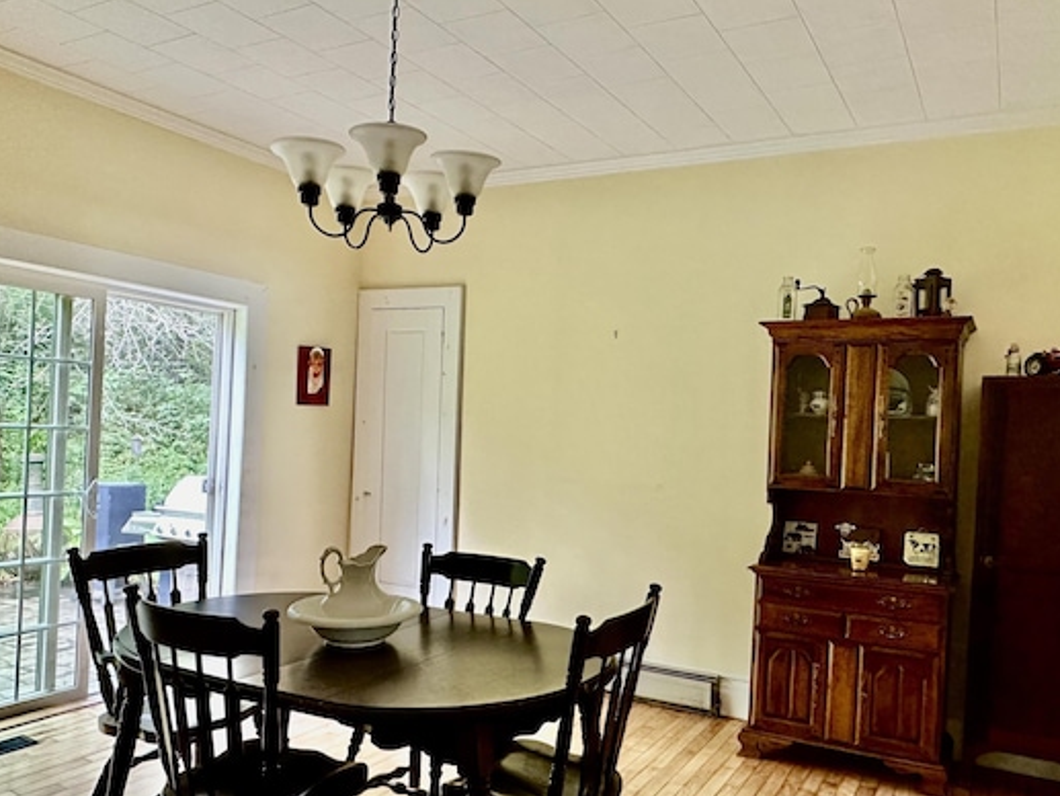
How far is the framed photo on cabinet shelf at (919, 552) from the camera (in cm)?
376.6
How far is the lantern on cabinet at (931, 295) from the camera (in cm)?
376.2
